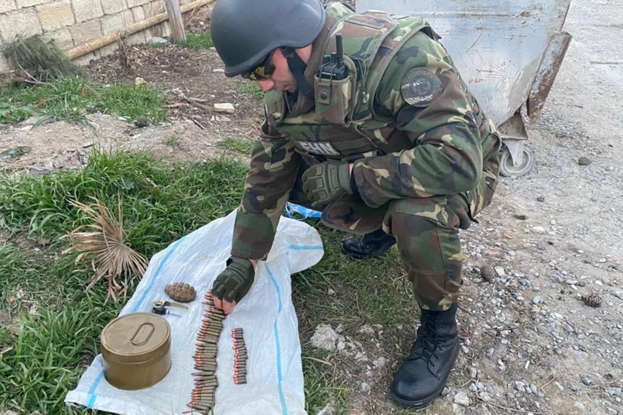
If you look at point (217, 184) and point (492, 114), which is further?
point (492, 114)

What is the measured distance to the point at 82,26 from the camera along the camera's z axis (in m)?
5.83

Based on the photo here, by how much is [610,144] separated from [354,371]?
12.5 ft

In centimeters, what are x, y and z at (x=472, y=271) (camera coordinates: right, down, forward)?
(92, 37, 304)

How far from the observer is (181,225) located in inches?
118

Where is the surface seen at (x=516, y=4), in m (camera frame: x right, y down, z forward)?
(1.50, -1.48, 3.90)

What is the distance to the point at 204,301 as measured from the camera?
2531mm

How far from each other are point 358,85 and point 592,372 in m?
1.68

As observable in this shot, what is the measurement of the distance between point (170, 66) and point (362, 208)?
169 inches

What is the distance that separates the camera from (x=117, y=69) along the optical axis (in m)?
5.62

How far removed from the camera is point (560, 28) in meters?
3.95

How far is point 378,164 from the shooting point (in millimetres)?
2096

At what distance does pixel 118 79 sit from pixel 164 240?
3.03 m

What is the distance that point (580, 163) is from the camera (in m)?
4.50

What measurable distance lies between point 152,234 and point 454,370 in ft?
5.48

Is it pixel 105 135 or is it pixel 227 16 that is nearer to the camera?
pixel 227 16

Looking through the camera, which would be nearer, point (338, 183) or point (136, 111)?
point (338, 183)

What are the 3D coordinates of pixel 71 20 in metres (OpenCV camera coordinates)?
(-2.54, -1.99, 5.65)

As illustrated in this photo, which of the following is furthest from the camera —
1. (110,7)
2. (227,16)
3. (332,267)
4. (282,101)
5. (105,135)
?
(110,7)

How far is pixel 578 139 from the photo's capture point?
4988 mm

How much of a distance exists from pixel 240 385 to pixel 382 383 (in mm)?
621

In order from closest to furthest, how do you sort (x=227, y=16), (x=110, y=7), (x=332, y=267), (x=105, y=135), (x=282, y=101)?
(x=227, y=16), (x=282, y=101), (x=332, y=267), (x=105, y=135), (x=110, y=7)

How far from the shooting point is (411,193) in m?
2.05
